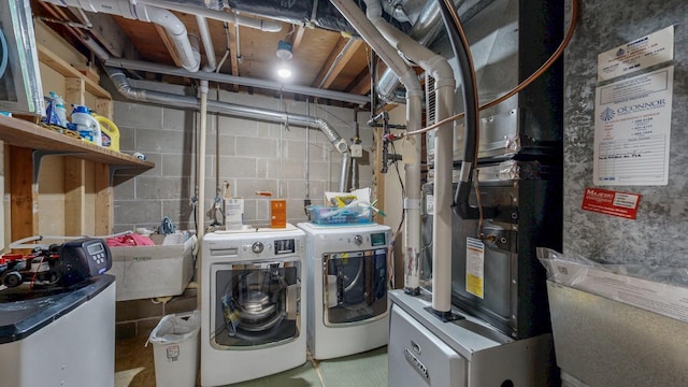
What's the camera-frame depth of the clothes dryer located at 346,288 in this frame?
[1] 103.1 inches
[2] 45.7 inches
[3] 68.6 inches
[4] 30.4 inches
[1] 103.1 inches
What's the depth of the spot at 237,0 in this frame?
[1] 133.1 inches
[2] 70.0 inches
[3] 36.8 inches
[2] 70.0 inches
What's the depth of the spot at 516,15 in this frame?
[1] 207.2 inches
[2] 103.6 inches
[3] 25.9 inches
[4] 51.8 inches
[4] 51.8 inches
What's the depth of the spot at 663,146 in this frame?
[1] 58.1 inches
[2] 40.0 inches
[2] 40.0 inches
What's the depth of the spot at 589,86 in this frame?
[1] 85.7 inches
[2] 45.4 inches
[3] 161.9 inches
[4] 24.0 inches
[2] 45.4 inches
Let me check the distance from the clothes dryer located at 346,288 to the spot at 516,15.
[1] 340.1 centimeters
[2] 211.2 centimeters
[2] 211.2 centimeters
